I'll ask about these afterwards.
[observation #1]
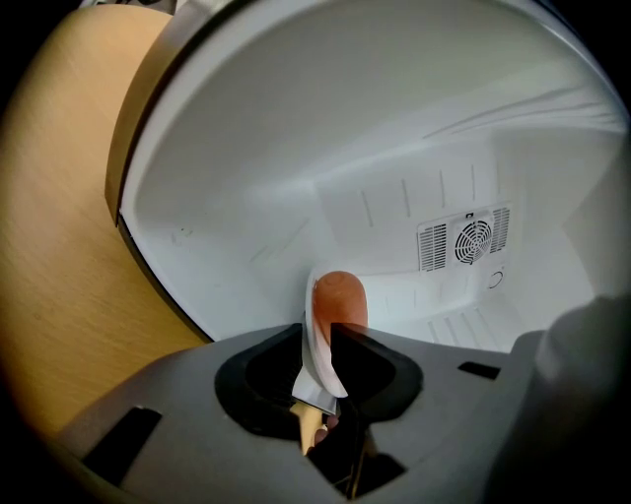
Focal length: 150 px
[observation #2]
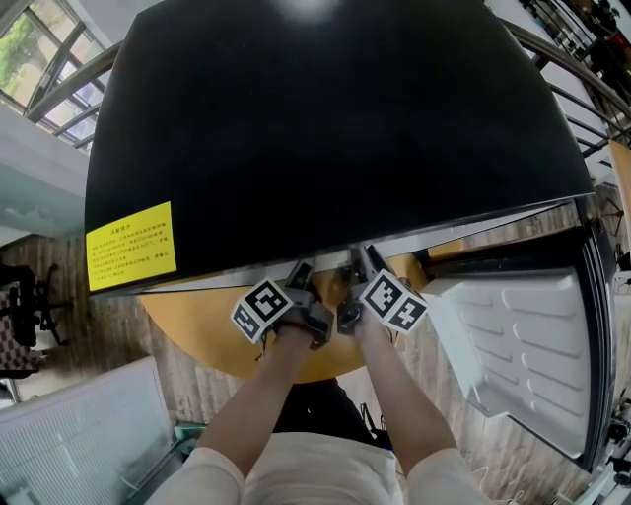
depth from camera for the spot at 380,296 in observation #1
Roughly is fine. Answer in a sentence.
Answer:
Along the camera's viewing axis, the spot at 380,296 in observation #1 is 280 millimetres out.
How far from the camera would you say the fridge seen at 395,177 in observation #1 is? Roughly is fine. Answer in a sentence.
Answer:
Relative to the camera, the fridge seen at 395,177 in observation #1 sits at a depth of 175 millimetres.
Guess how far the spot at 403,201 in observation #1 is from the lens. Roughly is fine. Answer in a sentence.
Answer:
In camera coordinates, the spot at 403,201 in observation #1 has a depth of 189 millimetres.
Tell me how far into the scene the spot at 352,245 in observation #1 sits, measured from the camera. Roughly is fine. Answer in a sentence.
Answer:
The distance between the camera and the spot at 352,245 in observation #1 comes out to 236 millimetres.
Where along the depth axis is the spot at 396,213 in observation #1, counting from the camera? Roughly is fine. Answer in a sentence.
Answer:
The camera is separated from the spot at 396,213 in observation #1 by 198 millimetres.
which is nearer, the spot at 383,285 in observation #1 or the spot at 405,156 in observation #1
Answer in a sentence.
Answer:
Of the two, the spot at 383,285 in observation #1 and the spot at 405,156 in observation #1, the one nearest the camera is the spot at 405,156 in observation #1.
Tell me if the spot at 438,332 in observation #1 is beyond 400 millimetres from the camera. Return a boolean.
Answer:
false
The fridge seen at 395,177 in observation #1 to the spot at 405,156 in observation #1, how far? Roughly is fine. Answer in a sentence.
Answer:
Between the fridge seen at 395,177 in observation #1 and the spot at 405,156 in observation #1, the distance is 32 millimetres.
